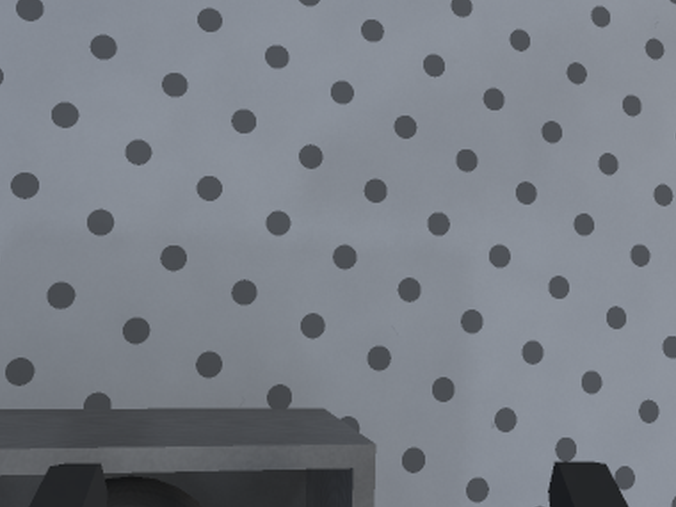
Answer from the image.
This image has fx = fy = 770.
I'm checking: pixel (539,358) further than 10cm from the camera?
yes
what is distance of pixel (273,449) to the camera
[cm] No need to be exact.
The camera is 14cm from pixel (273,449).
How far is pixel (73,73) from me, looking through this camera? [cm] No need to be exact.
It's 18cm away.
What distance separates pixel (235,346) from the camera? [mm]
It's roughly 187mm from the lens.
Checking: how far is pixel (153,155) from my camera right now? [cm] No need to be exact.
Roughly 18cm from the viewpoint.
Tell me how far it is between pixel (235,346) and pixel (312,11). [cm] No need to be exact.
Roughly 9cm in a straight line.
